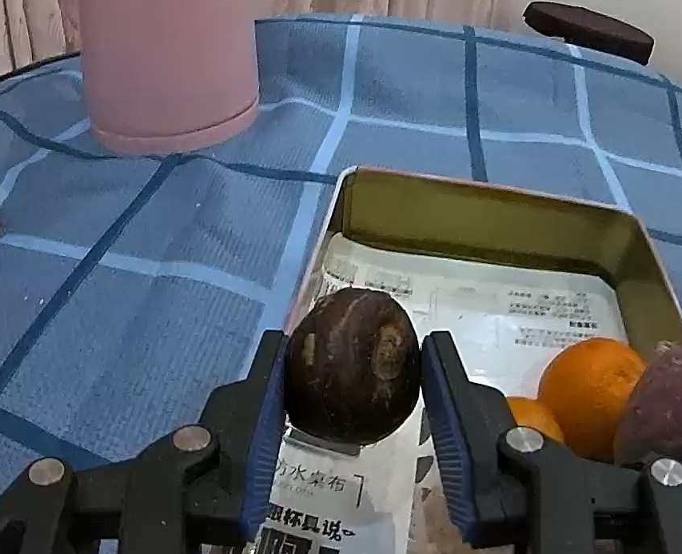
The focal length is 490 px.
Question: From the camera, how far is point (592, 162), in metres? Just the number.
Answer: 0.330

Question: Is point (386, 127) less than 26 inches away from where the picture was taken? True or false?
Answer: True

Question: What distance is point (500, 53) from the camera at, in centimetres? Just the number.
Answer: 38.4

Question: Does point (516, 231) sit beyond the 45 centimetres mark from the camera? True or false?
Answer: False

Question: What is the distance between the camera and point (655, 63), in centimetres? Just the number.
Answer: 200.0

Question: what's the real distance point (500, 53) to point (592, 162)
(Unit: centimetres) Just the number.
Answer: 13.3

